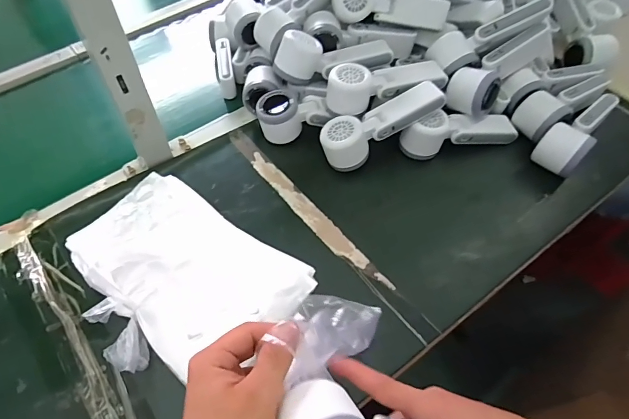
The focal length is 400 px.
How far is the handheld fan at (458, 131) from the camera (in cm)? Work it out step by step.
Edges: (399, 143), (510, 121)
True span ≈ 16.0 cm
Apparent span = √((510 − 399)² + (143 − 121)²) = 113 px
Distance from the camera = focal length × true span / apparent span = 400 × 16.0 / 113 = 56.6 cm
